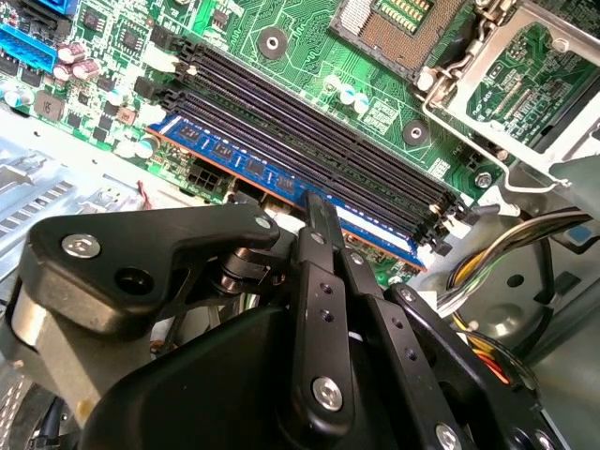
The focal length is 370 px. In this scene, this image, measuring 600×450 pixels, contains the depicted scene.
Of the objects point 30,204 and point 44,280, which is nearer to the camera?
point 44,280

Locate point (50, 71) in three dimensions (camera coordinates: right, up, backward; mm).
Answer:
(-103, 63, -152)

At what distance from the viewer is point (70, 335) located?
63mm

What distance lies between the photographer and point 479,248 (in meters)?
0.214

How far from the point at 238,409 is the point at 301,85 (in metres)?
0.135

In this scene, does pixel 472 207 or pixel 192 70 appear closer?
pixel 192 70

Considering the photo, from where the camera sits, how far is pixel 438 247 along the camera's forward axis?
0.180m

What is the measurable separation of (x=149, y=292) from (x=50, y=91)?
0.142 metres

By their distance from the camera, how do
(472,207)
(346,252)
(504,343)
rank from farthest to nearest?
(504,343)
(472,207)
(346,252)

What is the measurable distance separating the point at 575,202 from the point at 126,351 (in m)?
0.176

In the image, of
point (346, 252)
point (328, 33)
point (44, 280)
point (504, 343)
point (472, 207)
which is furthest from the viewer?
point (504, 343)

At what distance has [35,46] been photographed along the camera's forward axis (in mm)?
149

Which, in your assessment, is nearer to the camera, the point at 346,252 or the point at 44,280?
the point at 44,280

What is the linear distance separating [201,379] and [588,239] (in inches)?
9.25

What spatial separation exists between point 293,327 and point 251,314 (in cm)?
1.1

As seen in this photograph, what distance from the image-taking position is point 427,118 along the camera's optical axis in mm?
168

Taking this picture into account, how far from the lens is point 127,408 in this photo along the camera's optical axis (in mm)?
52

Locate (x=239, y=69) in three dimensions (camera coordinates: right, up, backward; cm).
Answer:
(-2.4, 6.4, -15.2)

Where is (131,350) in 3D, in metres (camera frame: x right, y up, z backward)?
(-0.030, -0.023, -0.066)

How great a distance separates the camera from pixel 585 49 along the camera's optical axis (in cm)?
14.0

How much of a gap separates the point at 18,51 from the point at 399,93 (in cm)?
16.0

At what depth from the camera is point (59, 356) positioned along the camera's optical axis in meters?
0.062

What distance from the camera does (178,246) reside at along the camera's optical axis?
0.271 ft
